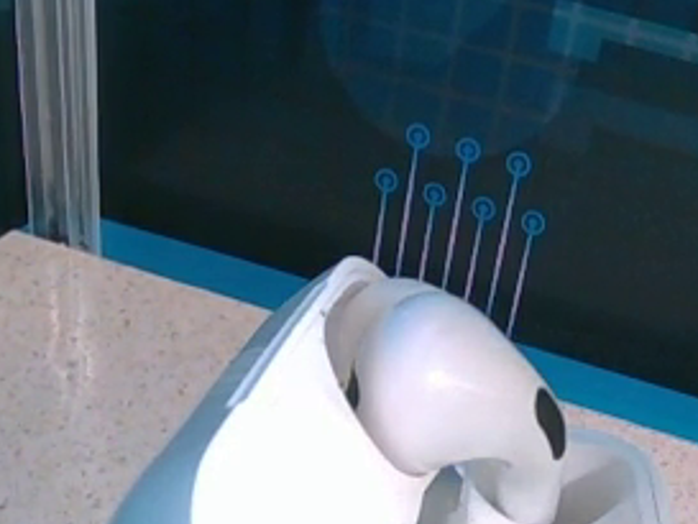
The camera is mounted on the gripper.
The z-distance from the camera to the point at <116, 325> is 688 mm.
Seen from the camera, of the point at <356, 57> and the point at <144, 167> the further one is the point at <144, 167>.
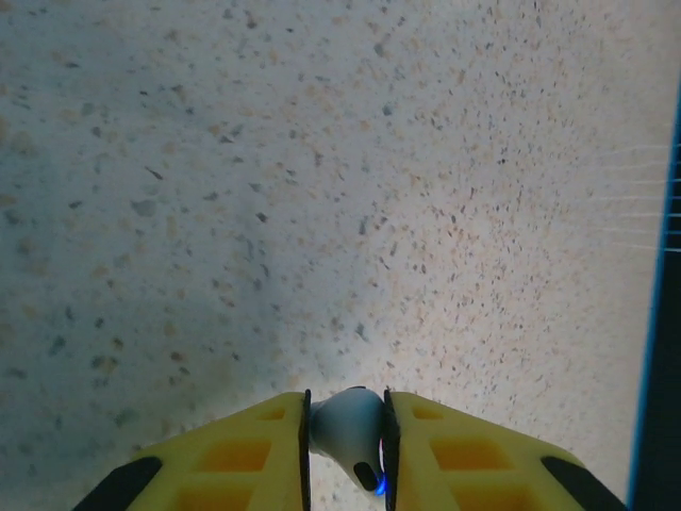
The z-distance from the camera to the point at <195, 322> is 93 mm.
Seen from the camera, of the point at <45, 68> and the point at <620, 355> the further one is the point at <620, 355>.
